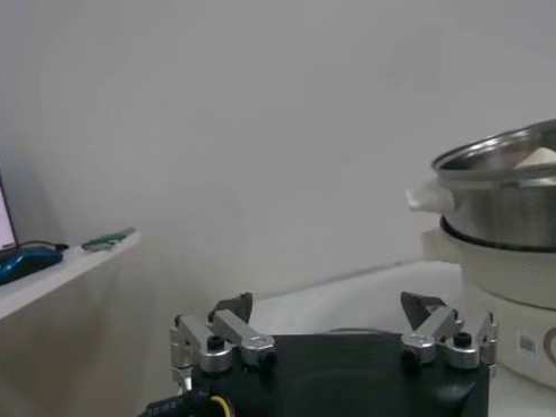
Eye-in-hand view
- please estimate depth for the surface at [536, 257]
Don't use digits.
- twenty-nine centimetres
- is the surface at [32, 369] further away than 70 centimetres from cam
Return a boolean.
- true
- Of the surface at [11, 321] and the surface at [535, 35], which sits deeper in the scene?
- the surface at [11, 321]
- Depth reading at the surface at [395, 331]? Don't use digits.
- fifty-one centimetres
